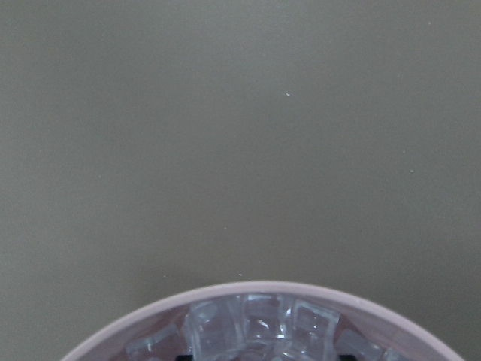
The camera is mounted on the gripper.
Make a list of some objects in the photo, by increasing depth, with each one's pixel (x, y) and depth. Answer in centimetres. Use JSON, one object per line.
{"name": "pink bowl", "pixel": [382, 326], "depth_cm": 12.4}
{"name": "clear ice cube", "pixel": [349, 342], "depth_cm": 14.6}
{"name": "clear ice cube", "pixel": [164, 344], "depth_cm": 14.9}

